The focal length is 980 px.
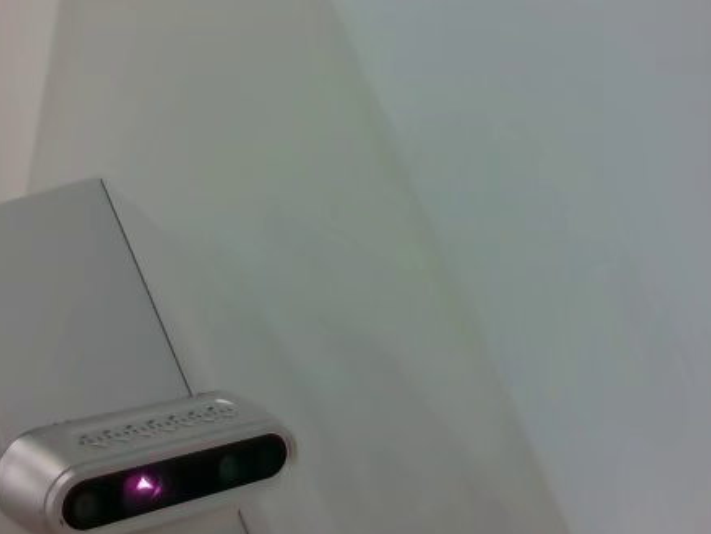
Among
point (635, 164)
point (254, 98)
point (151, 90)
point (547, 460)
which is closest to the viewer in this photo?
point (635, 164)

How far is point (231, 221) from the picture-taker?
4.220 ft

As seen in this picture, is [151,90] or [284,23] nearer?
[284,23]

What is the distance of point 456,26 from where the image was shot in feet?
2.44

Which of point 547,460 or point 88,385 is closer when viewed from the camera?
point 547,460

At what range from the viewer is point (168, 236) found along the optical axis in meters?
1.55

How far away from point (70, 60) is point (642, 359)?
4.040 feet

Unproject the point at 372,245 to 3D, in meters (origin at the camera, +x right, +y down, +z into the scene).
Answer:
(0.017, -0.021, 0.972)

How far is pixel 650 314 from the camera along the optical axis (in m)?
0.66

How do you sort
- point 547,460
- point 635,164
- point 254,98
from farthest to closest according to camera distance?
1. point 254,98
2. point 547,460
3. point 635,164

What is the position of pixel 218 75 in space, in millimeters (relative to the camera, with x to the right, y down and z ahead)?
(-161, -226, 1169)

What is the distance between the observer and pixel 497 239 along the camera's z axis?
786mm

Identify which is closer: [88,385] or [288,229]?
[288,229]

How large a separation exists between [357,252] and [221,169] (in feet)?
1.07

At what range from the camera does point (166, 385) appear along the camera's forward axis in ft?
5.53

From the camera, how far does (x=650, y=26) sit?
1.913ft

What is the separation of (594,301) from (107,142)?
1.10 metres

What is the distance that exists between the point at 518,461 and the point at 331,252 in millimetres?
321

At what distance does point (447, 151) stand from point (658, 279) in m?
0.23

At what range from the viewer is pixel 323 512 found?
4.338ft

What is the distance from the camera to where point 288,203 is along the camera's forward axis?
1114mm

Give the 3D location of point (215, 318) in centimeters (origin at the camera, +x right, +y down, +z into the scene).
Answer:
(-20.7, 7.7, 146.7)

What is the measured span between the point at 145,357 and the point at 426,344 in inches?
33.97
